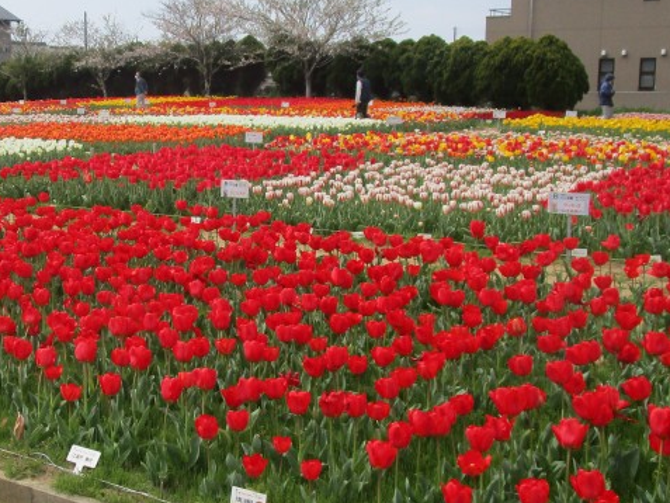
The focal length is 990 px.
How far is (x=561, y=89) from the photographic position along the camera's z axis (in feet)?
95.9

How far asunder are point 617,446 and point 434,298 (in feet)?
6.86

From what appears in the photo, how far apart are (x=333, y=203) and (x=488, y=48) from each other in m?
22.7

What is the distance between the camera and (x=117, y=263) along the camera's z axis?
591cm

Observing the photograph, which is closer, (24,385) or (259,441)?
(259,441)

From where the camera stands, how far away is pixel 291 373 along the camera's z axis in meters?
4.46

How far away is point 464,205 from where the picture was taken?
31.8 ft

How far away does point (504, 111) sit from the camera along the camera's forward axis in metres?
26.7

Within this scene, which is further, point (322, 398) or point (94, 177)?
point (94, 177)

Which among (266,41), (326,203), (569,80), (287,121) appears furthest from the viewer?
(266,41)

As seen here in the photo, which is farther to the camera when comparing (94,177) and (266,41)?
(266,41)

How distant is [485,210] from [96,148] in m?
9.03

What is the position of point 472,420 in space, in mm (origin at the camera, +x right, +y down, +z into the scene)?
(570, 714, 4283)

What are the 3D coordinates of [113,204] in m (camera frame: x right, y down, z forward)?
(-2.39, -0.51, 10.43)

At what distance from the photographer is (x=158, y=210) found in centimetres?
1010

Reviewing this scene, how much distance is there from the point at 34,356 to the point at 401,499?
234 cm

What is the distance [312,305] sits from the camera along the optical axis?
514 cm

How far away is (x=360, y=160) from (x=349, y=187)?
7.66 ft

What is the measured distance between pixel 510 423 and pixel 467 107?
29.0 m

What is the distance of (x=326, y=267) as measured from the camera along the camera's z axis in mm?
5521

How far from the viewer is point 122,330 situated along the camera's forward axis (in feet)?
14.8

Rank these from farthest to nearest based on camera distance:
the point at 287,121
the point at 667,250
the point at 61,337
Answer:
the point at 287,121 > the point at 667,250 > the point at 61,337

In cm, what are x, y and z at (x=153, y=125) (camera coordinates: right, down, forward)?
(-401, -279, 2153)
